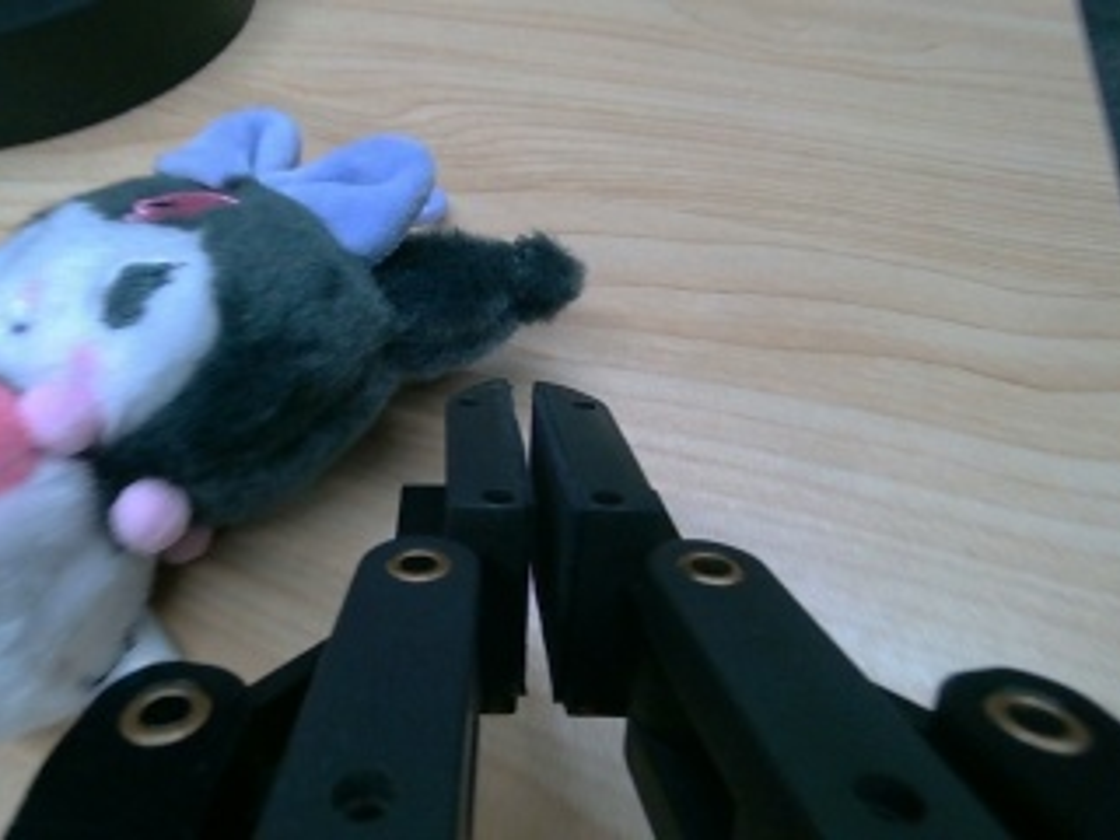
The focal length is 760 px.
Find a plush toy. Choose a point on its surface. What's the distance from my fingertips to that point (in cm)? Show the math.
Where the fingertips would meet: pixel (517, 464), depth ~ 11.2 cm
Plush toy: pixel (208, 313), depth ~ 10.7 cm
Ahead = object depth - fingertip depth = 10.7 - 11.2 = -0.5 cm
Right of the fingertips ~ -4.4 cm
Down from the fingertips ~ -2.2 cm
Straight-line distance = sqrt(ahead**2 + right**2 + down**2) = sqrt((-0.5)**2 + (-4.4)**2 + (-2.2)**2) = 4.9 cm
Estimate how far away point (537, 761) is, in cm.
11.4
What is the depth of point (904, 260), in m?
0.17
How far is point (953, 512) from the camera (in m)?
0.14
